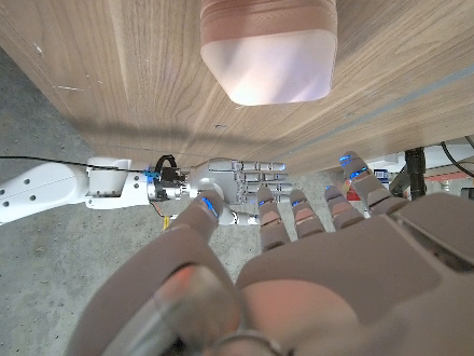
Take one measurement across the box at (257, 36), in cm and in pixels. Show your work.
Actual size ~ 9.1 cm
Endpoints: (200, 36), (336, 36)
Size in pixels = 336 - 200 = 136 px
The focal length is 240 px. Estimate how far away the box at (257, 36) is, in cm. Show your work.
Distance from the camera = focal length * actual size / size in pixels = 240 * 9.1 / 136 = 16.1 cm
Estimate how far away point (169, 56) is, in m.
0.255
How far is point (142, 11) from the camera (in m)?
0.198
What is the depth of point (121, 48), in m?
0.243
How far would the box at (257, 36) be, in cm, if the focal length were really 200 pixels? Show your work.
Distance from the camera = focal length * actual size / size in pixels = 200 * 9.1 / 136 = 13.4 cm
